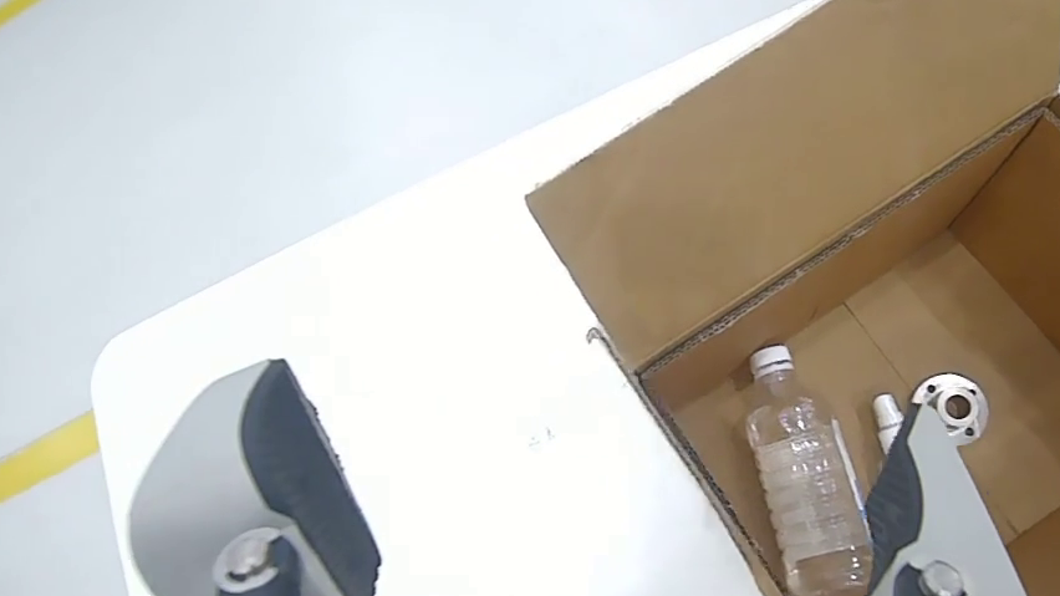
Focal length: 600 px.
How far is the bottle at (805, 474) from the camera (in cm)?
41.3
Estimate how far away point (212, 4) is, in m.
1.504
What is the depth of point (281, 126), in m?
1.383
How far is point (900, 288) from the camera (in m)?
0.482
